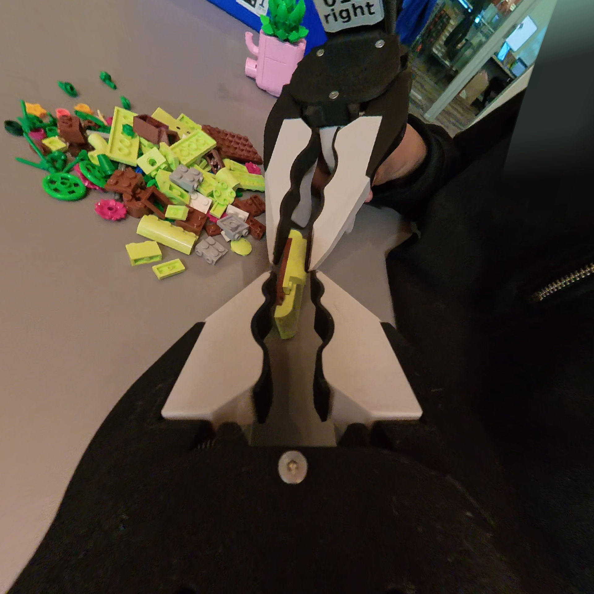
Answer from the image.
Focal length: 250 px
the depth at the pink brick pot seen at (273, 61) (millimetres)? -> roughly 268 millimetres
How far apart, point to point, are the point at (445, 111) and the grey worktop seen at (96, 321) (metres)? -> roughly 4.949 metres
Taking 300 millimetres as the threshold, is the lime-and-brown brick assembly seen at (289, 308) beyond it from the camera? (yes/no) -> no
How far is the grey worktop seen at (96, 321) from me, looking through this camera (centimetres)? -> roughly 12.7 centimetres
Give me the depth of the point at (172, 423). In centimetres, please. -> roughly 6.2 centimetres
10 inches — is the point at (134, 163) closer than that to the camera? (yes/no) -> yes
